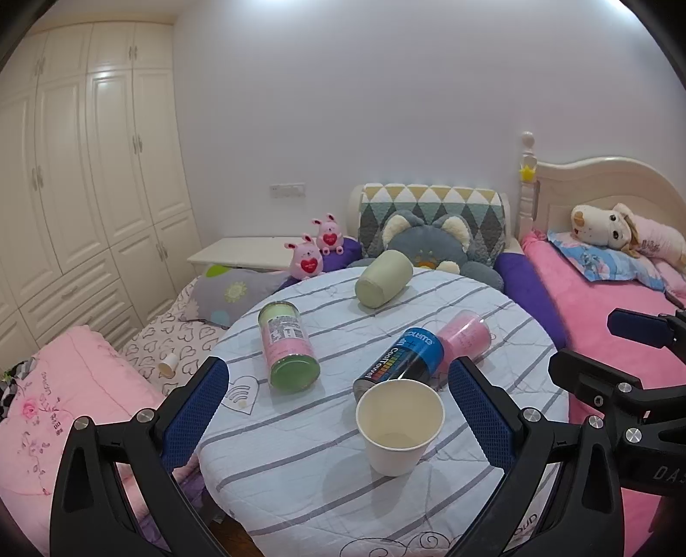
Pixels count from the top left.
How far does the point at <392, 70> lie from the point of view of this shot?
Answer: ~94 cm.
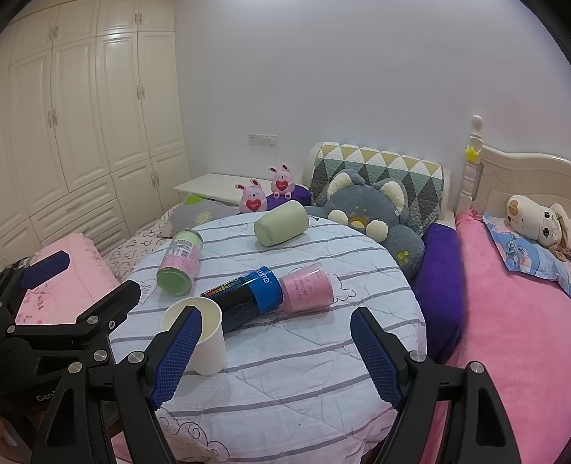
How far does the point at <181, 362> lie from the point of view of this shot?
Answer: ~8 cm.
